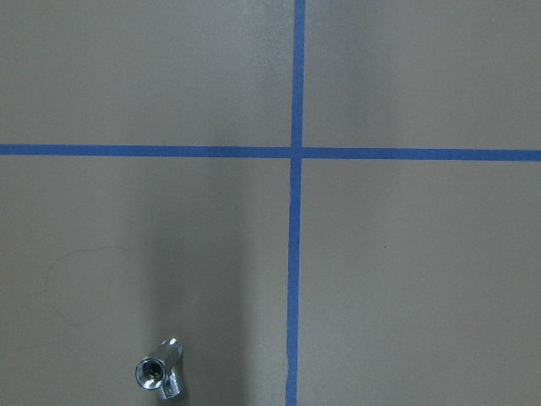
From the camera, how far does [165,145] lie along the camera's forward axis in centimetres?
36.1

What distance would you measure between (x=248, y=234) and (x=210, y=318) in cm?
8.4

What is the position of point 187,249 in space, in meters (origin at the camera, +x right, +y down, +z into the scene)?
(-0.077, 0.044, 0.359)

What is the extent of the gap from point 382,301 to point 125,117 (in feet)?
0.952

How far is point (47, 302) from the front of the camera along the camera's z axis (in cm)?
36.3

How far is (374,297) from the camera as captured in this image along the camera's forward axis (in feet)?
1.152

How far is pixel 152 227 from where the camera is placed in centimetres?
36.0

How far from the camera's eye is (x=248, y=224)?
0.357m

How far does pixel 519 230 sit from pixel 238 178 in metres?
0.256

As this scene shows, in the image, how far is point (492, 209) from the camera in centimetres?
34.9

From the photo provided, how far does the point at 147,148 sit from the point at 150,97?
4.8cm

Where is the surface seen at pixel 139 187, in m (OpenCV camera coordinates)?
(-0.122, -0.013, 0.362)

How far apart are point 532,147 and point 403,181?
0.119m

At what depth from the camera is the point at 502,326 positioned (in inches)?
13.65

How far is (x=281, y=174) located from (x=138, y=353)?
0.211 metres

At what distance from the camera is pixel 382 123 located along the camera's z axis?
1.161 ft

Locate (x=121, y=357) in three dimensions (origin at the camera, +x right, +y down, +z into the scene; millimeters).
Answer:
(-138, 144, 359)

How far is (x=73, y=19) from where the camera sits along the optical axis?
14.46 inches
